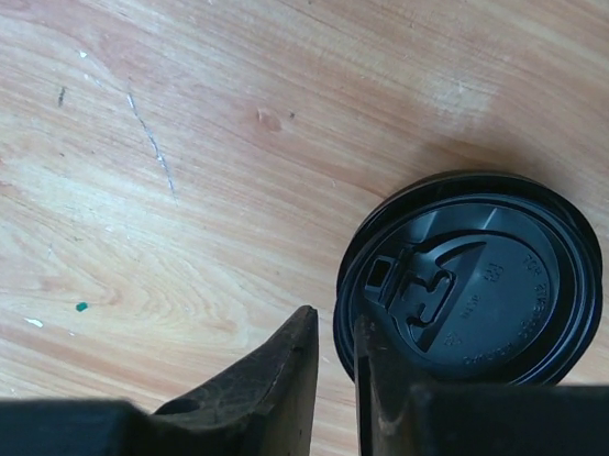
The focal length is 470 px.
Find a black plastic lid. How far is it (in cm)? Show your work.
Location: (469, 269)
Edges: (339, 273), (600, 280)
Size in the image = sqrt((600 - 339)**2 + (280 - 273)**2) = 261 px
Physical size ~ 9.0 cm
Depth = focal length * physical size / size in the image = 470 * 9.0 / 261 = 16.2 cm
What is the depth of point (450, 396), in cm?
3.5
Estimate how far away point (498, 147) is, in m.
0.17
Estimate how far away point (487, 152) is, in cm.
16.5
